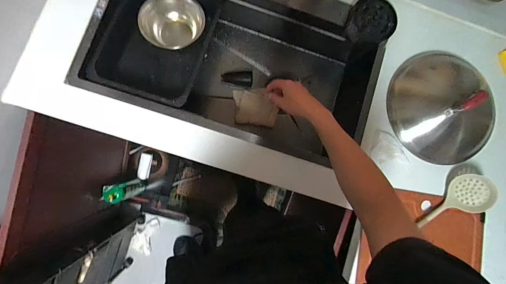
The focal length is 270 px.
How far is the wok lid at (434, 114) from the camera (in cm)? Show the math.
Endpoints: (440, 51), (440, 165)
Actual span ≈ 29.0 cm
Span in the image = 165 - 51 = 114 px
Distance from the camera = focal length · actual span / span in the image = 270 · 29.0 / 114 = 68.7 cm
